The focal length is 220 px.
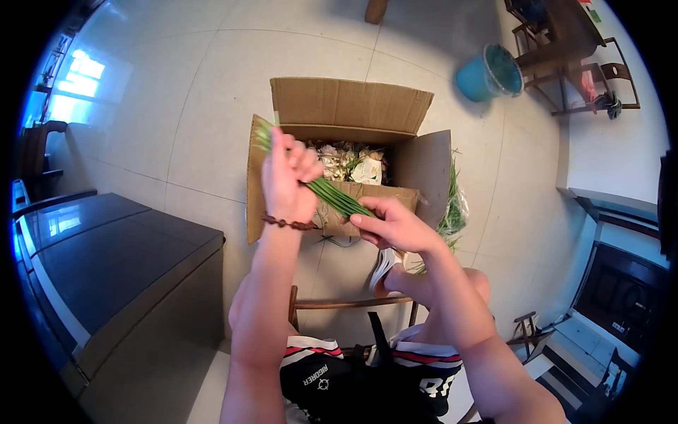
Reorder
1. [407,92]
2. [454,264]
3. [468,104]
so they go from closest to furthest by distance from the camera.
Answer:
[454,264] < [407,92] < [468,104]

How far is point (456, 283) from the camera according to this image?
0.30 metres

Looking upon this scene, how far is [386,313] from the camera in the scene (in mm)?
1037

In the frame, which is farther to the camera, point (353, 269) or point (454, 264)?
point (353, 269)

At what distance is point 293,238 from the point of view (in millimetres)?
286

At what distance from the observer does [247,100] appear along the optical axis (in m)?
0.75

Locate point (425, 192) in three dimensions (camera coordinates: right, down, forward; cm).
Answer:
(19.8, -3.7, 50.4)

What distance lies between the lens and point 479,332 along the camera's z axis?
269 mm

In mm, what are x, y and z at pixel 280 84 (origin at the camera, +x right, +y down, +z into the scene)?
(-134, -258, 392)

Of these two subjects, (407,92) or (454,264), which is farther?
(407,92)

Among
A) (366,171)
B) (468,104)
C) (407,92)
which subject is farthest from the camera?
(468,104)

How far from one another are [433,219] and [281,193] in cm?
35.1

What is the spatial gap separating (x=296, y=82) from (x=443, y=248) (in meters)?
0.42

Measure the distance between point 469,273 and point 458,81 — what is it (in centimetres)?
90.6

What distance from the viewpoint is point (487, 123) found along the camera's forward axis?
883 mm

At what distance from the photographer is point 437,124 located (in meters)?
0.87

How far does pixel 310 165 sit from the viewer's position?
0.945 ft

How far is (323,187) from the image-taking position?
0.30 metres

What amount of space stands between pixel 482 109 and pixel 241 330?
4.134 feet

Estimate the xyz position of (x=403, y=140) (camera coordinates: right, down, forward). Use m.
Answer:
(0.179, -0.202, 0.619)

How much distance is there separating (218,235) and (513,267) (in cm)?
163.4

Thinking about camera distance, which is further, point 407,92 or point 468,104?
point 468,104

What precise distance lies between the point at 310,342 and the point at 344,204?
31.2 cm
